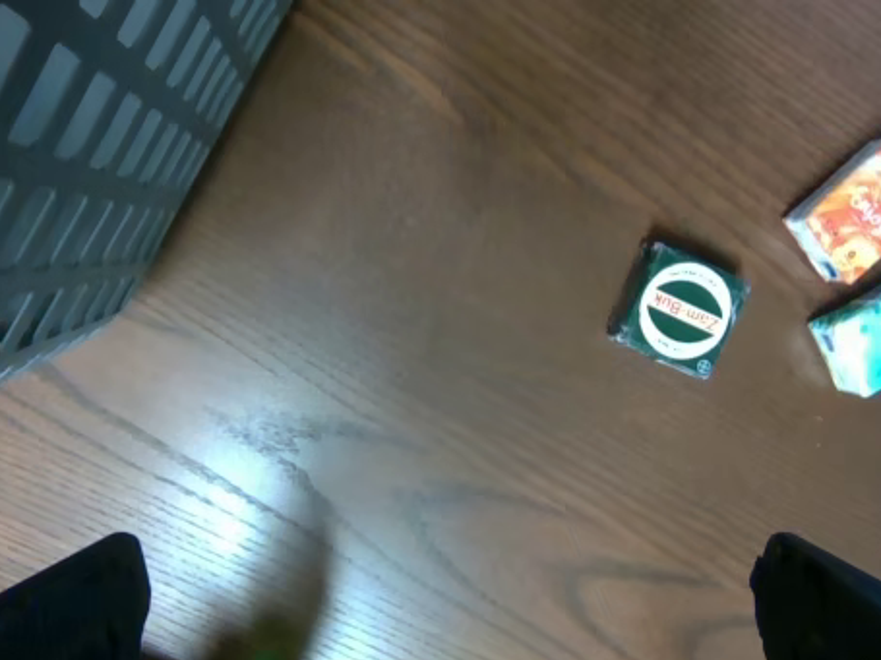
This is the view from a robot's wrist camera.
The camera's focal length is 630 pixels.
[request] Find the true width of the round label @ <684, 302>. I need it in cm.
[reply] 5.4 cm.
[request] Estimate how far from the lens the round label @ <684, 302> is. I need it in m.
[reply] 0.362 m.
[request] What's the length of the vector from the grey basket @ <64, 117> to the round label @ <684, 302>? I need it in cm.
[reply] 31.0 cm.
